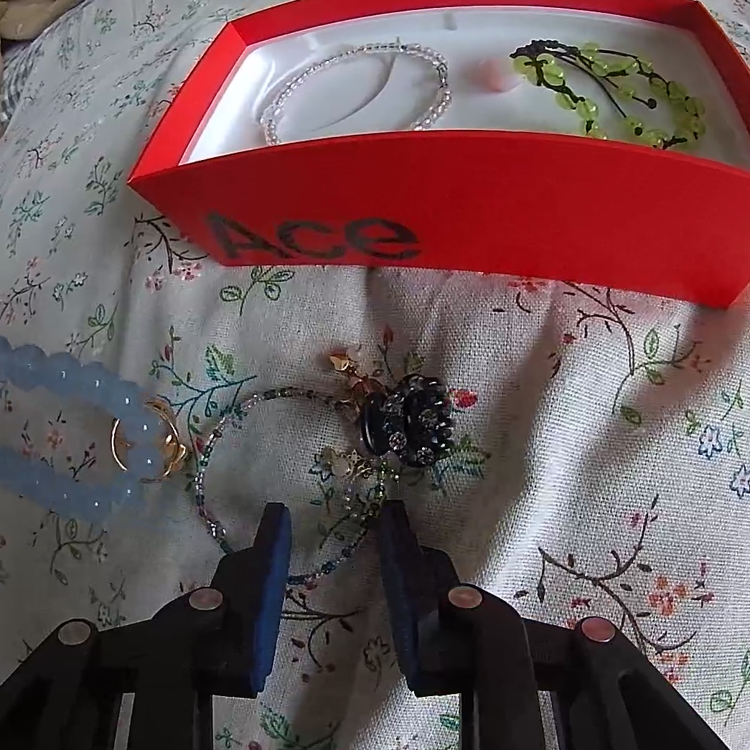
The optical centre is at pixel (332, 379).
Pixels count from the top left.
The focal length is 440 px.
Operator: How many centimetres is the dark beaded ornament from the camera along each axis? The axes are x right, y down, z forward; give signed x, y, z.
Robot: [1.9, 0.4, 11.5]
